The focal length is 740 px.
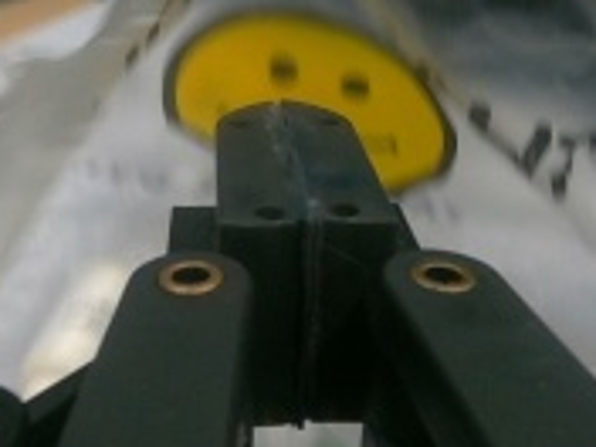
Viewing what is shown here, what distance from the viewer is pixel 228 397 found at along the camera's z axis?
2.41 inches

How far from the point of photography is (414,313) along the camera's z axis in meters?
0.075

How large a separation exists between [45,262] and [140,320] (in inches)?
9.54

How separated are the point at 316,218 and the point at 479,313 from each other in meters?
0.023

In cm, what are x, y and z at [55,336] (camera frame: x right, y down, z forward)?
(-9.0, 4.2, 26.7)

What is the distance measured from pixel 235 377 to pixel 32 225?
273 millimetres

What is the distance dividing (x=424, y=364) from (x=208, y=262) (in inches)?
1.03

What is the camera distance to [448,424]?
66 mm

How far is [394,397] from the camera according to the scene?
8.4 centimetres

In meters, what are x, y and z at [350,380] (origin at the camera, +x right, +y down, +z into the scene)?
(0.006, 0.020, 0.094)

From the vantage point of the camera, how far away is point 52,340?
0.266 metres

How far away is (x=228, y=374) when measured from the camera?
64mm

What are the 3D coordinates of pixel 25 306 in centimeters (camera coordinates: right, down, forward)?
(-10.6, 3.2, 27.7)

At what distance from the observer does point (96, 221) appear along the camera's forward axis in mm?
319

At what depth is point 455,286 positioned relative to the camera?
0.263ft

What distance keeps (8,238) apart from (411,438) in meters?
0.263

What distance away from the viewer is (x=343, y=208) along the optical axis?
0.093 metres
